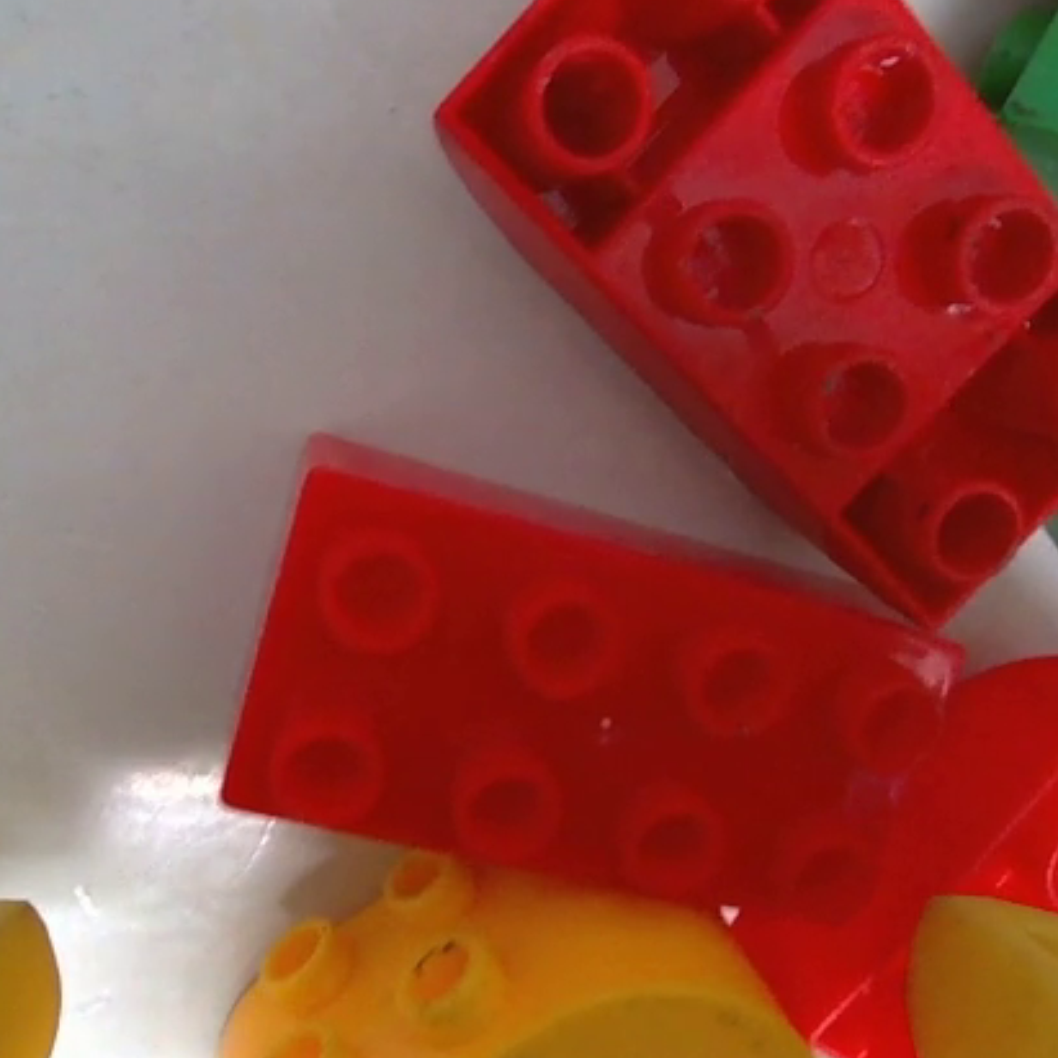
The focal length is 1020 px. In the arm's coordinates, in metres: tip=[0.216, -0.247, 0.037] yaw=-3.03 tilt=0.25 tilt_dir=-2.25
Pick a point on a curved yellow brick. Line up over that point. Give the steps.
Curved yellow brick: pixel (513, 1054)
Where the gripper would land: (478, 952)
Error right in the image ≈ 0.001 m
Error up in the image ≈ -0.002 m
Image right, in the arm's axes = (cos(yaw), sin(yaw)) = (cos(-3.03), sin(-3.03)) = (-0.994, -0.111)
Image up, in the arm's axes = (-sin(yaw), cos(yaw)) = (0.111, -0.994)
Move = error right × image right + error up × image up = 0.001 × (-0.994, -0.111) + (-0.002) × (0.111, -0.994) = (-0.001, 0.002) m
New position = tip + move = (0.216, -0.247) + (-0.001, 0.002) = (0.215, -0.245) m
Length of the move = √((-0.001)² + 0.002²) = 0.002 m
Already lined up (within 0.02 m)? 0.002 < 0.02, so yes
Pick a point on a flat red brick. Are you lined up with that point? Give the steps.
Flat red brick: pixel (593, 734)
Where the gripper would land: (478, 952)
Error right in the image ≈ 0.010 m
Error up in the image ≈ 0.021 m
Image right, in the arm's axes = (cos(yaw), sin(yaw)) = (cos(-3.03), sin(-3.03)) = (-0.994, -0.111)
Image up, in the arm's axes = (-sin(yaw), cos(yaw)) = (0.111, -0.994)
Move = error right × image right + error up × image up = 0.010 × (-0.994, -0.111) + 0.021 × (0.111, -0.994) = (-0.008, -0.022) m
New position = tip + move = (0.216, -0.247) + (-0.008, -0.022) = (0.208, -0.269) m
Length of the move = √((-0.008)² + (-0.022)²) = 0.023 m
Lined up (within 0.02 m)? 0.023 ≥ 0.02, so no
